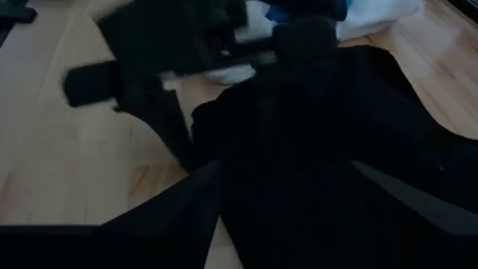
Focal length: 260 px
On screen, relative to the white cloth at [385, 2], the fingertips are lower.
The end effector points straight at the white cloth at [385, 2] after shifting 16.1 cm right and 8.8 cm up.
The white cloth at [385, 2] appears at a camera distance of 35.5 cm.
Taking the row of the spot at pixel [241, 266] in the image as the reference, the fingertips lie above it.
